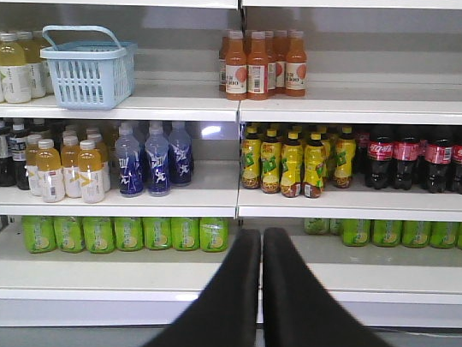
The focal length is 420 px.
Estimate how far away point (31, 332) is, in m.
1.212
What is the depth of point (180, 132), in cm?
119.6
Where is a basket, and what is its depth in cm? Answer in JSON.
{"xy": [85, 86], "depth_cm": 98.3}
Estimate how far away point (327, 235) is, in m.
1.595
